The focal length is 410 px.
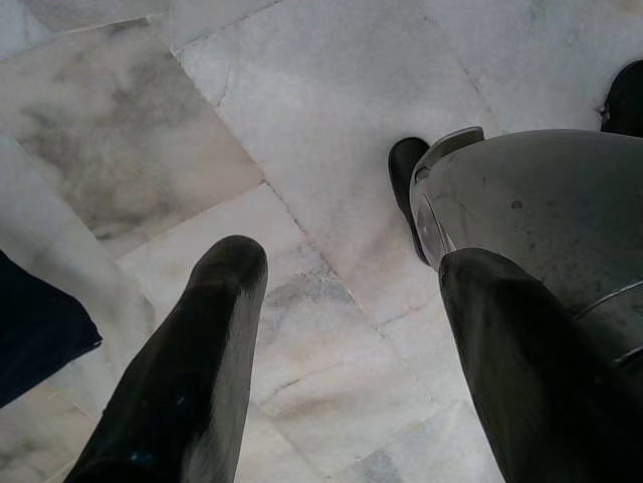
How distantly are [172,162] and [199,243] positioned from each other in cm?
12.9

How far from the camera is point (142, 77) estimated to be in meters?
0.586

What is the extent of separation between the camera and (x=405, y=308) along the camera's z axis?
25.48 inches

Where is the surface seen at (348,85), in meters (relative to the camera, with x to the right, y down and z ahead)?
(0.027, -0.218, 0.565)

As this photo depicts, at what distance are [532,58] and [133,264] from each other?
66.3 cm

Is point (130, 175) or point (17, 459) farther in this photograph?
point (17, 459)

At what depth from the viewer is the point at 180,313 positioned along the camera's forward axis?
0.068 meters

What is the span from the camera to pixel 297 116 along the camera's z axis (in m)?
0.581

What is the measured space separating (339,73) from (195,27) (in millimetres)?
208

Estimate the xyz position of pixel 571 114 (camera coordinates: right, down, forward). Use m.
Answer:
(0.327, -0.174, 0.553)

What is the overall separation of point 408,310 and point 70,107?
59.9cm

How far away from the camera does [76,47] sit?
585 mm

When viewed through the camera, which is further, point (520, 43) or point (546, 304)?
point (520, 43)

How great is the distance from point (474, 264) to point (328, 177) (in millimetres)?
523

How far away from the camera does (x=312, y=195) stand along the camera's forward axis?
2.003 ft

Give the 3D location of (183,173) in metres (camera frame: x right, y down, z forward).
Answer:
(-0.219, -0.105, 0.619)

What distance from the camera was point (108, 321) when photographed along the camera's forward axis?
0.710 metres

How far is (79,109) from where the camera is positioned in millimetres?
609

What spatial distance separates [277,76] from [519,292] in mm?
561

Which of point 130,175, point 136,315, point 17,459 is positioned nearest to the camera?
point 130,175

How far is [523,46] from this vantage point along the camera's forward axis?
21.07 inches

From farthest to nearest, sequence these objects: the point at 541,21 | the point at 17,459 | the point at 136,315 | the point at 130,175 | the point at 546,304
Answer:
the point at 17,459 → the point at 136,315 → the point at 130,175 → the point at 541,21 → the point at 546,304

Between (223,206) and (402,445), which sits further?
(402,445)
